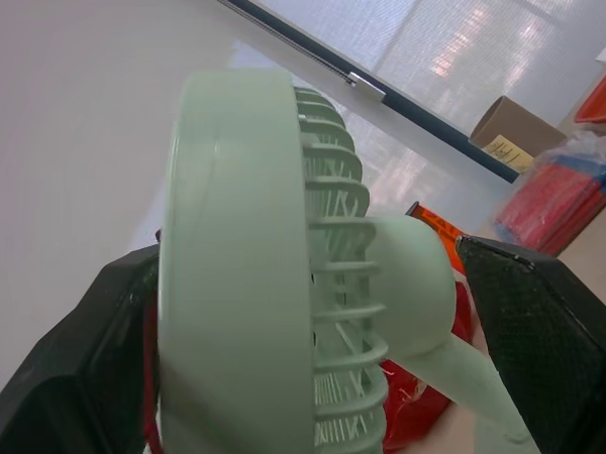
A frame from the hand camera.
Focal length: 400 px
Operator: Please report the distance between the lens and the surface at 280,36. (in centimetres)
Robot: about 77.7 centimetres
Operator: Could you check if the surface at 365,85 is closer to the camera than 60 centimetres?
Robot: nope
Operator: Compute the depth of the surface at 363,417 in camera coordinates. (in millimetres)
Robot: about 74 millimetres
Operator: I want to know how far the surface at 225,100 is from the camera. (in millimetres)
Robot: about 80 millimetres
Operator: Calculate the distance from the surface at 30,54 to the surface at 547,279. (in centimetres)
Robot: about 100.4 centimetres
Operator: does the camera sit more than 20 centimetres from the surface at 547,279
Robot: nope
